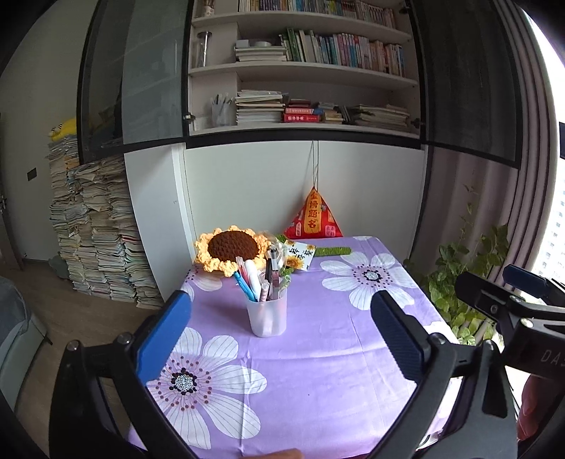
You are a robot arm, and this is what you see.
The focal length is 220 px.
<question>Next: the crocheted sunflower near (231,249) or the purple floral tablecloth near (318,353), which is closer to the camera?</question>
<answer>purple floral tablecloth</answer>
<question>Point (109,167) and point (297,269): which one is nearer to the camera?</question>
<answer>point (297,269)</answer>
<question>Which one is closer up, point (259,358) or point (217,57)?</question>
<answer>point (259,358)</answer>
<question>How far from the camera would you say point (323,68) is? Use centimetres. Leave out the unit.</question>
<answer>68.7</answer>
